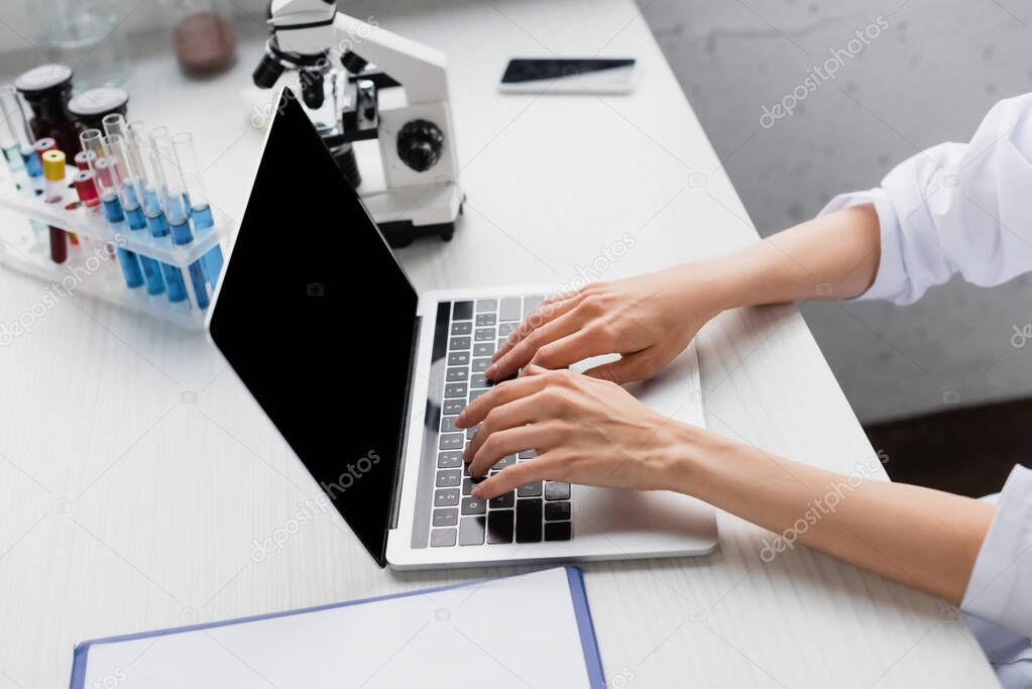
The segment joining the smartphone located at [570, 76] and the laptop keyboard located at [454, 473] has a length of 56 cm.
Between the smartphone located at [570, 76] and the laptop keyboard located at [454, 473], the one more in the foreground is the laptop keyboard.
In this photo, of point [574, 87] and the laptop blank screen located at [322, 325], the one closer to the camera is the laptop blank screen located at [322, 325].
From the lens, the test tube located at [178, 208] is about 104 cm away.
